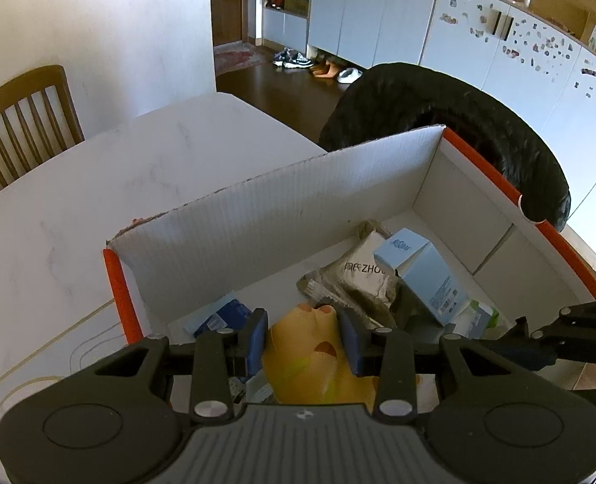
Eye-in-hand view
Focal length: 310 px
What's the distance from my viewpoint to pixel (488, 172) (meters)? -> About 0.221 meters.
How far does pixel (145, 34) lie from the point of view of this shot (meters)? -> About 0.808 meters.
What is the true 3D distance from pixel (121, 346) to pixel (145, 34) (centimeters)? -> About 105.0 centimeters.
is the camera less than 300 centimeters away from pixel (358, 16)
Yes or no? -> Yes.
